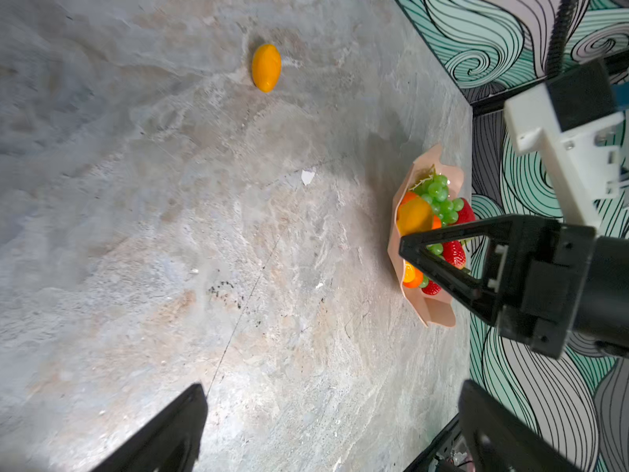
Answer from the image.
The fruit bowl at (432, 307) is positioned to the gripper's right.
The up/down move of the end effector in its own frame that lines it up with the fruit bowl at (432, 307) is 18.0 cm down.
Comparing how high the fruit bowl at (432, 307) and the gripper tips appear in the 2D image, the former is higher.
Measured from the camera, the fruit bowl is 40.6 cm away.
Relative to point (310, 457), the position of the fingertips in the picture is higher.
